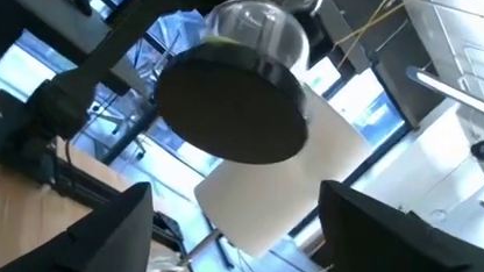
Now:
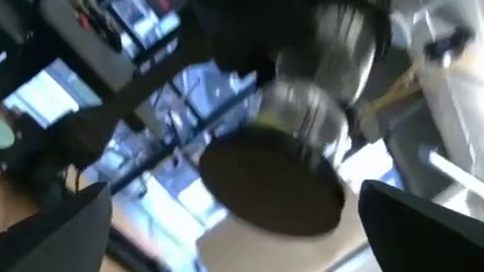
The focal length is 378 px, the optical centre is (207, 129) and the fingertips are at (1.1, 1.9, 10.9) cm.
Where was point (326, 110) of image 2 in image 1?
[282, 20]
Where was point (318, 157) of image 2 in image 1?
[279, 69]
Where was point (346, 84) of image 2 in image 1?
out of view
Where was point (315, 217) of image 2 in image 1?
[287, 139]
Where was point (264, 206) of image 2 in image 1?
[227, 136]
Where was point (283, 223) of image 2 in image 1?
[255, 152]
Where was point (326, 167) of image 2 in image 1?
[288, 78]
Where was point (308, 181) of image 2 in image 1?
[273, 98]
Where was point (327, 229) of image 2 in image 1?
[297, 151]
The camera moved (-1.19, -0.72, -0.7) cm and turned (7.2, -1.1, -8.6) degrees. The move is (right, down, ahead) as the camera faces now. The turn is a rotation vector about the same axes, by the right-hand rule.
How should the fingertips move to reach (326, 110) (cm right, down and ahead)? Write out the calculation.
Same point in image 1: (282, 20)
Lens distortion: small
Without the rotation = (282, 20) rotated by (-7.2, 1.1, 8.6) degrees = (299, 82)
Disparity in y = 82 - 110 = -28 px
Pixels from centre = 82 - 129 = -47 px
Depth = (focal length × move down - pixels from centre × move ahead) / disparity = (378 × (-0.72) - (-47) × (-0.7)) / (-28) = (-272.16 - 32.9) / (-28) = -305.06 / (-28) = 10.9 cm
Right of the camera = (x - centre x) × depth / focal length = (326 - 207) × 10.9 / 378 = 3.4 cm
Down from the camera = (y - centre y) × depth / focal length = (110 - 129) × 10.9 / 378 = -0.5 cm
Offset = (right, down, depth) - fingertips = (3.4, -0.5, 10.9) - (1.1, 1.9, 10.9) = (2.3, -2.4, 0.0) cm
Between the fingers? no
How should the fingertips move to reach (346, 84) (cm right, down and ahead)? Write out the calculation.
Same point in image 1: out of view, so can't triangulate
Estimated depth ≈ 13.3 cm
Right of the camera = (x - centre x) × depth / focal length = (346 - 207) × 13.3 / 378 = 4.9 cm
Down from the camera = (y - centre y) × depth / focal length = (84 - 129) × 13.3 / 378 = -1.6 cm
Offset = (right, down, depth) - fingertips = (4.9, -1.6, 13.3) - (1.1, 1.9, 10.9) = (3.8, -3.5, 2.4) cm
Between the fingers? no
